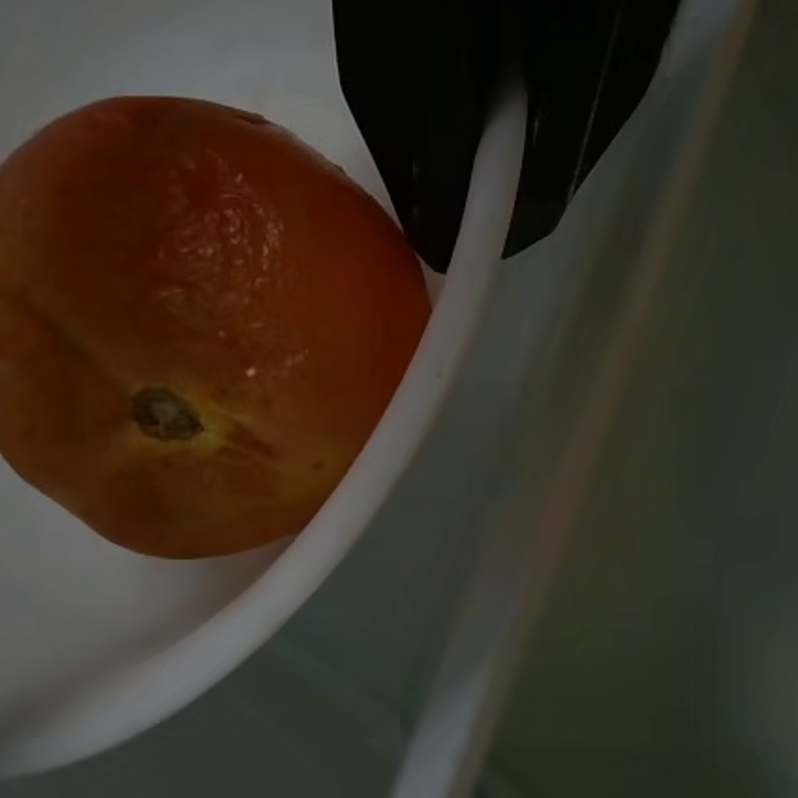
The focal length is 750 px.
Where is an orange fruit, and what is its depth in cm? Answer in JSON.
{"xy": [184, 376], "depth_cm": 9.0}
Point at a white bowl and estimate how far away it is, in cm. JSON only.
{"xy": [27, 650], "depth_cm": 11.4}
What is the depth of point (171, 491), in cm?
9.5
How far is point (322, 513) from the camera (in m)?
0.074
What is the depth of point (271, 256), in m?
0.090
